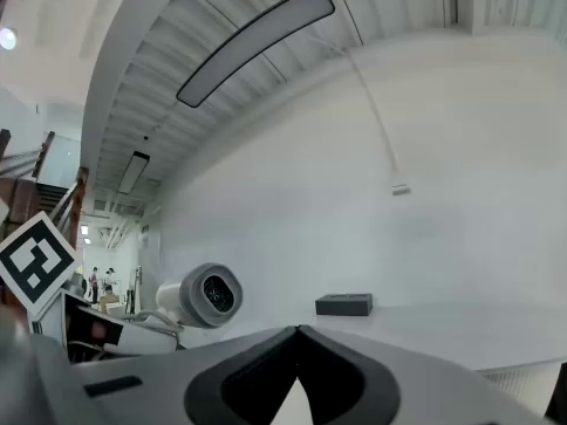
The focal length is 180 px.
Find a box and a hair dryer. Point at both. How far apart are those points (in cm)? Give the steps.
Box: at (342, 304), depth ≈ 74.2 cm
Hair dryer: at (200, 295), depth ≈ 15.9 cm
Gap in the image plane ≈ 39.0 cm
Depth gap = 74.2 - 15.9 = 58.3 cm
Distance = √(gap in the image plane² + depth gap²) = √(39.0² + 58.3²) = 70.1 cm
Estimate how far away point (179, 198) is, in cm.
200.9
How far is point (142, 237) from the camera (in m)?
2.73
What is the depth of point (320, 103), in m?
1.06
